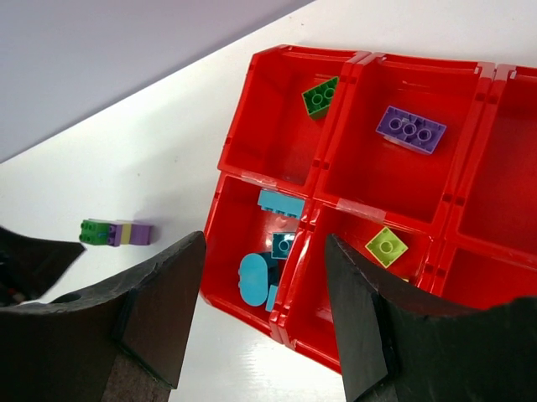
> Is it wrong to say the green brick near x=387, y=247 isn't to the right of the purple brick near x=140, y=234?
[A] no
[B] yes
[B]
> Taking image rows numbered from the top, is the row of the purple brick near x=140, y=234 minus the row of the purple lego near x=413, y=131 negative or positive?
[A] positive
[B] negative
[A]
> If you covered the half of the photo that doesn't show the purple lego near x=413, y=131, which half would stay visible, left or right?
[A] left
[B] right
[B]
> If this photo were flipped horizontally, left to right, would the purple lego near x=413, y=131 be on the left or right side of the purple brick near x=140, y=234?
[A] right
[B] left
[B]
